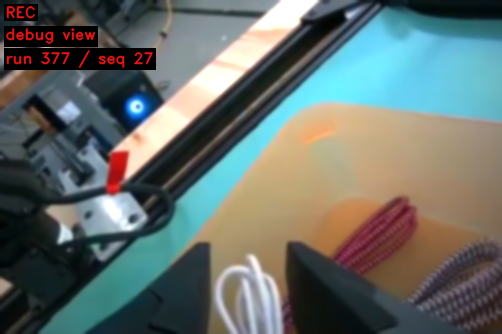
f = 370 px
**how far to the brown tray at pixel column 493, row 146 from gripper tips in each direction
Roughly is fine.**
9 cm right, 3 cm up and 3 cm forward, relative to the hand.

